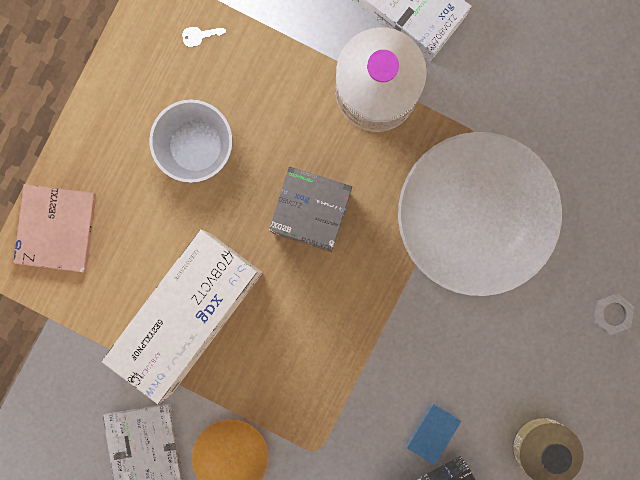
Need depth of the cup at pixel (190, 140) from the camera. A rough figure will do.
I'd say 255cm.
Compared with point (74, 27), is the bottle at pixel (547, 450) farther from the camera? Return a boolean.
False
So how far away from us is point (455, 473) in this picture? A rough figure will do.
That's 241cm.
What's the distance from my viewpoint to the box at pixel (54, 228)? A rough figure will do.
Maybe 253cm.
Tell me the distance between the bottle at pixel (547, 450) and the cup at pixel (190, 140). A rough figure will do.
About 51cm, straight-line.
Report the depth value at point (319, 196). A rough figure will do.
I'd say 234cm.
